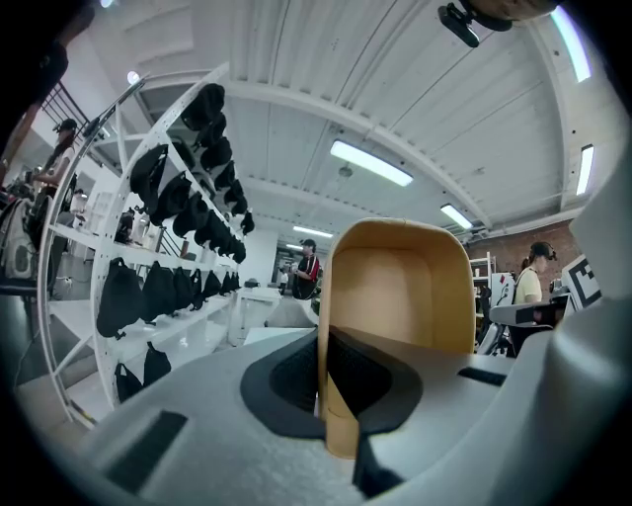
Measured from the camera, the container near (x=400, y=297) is 0.14 meters away.
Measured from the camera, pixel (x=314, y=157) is 2.08 meters away.
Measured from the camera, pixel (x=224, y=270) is 1.38 meters away.
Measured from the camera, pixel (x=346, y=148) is 1.46 meters away.
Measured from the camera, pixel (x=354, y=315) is 0.13 meters away.
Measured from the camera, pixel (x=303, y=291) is 2.15 meters away.
